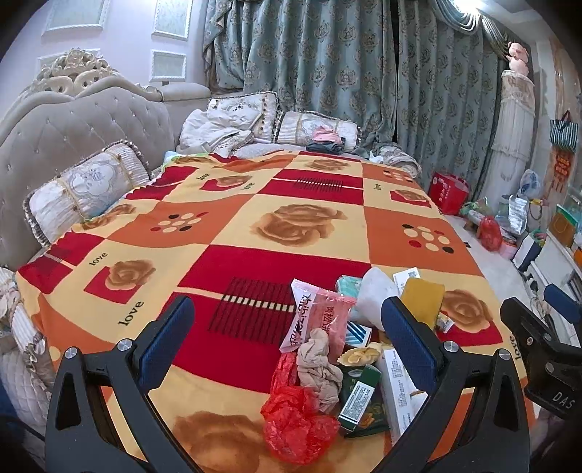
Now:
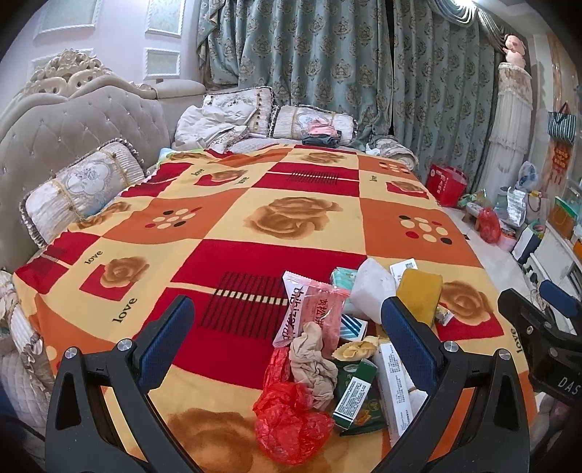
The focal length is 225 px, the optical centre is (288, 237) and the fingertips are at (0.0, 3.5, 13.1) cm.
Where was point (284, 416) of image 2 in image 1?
[292, 419]
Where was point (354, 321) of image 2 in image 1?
[358, 328]
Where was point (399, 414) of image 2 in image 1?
[401, 417]
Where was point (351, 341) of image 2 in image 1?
[356, 347]
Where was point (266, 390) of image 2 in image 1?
[274, 394]
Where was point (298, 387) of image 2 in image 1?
[305, 391]
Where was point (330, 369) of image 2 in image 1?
[336, 373]
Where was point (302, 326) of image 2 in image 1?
[309, 332]
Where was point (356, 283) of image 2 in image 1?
[361, 291]
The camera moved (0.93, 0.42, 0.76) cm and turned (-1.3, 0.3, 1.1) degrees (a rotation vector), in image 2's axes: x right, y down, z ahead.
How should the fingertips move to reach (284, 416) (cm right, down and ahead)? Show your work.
Same point in image 1: (292, 419)
Lens distortion: too large to triangulate
Estimated depth ≈ 14.1 cm
Right of the camera ≈ -0.3 cm
Down from the camera ≈ 14.7 cm
From the fingertips = (right, down, depth) − fingertips = (-0.3, 14.7, 14.1) − (0.0, 3.5, 13.1) = (-0.3, 11.2, 1.0) cm
Between the fingers? no
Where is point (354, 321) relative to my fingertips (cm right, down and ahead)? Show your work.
Same point in image 1: (358, 328)
Lens distortion: small
With the camera's turn undone = (358, 328) rotated by (1.3, -0.3, -1.1) degrees = (358, 321)
Parallax in x = 358 − 354 = 4 px, too small to triangulate
Estimated depth ≈ 24.2 cm
Right of the camera ≈ 7.7 cm
Down from the camera ≈ 9.8 cm
From the fingertips = (right, down, depth) − fingertips = (7.7, 9.8, 24.2) − (0.0, 3.5, 13.1) = (7.7, 6.3, 11.1) cm
Between the fingers? no
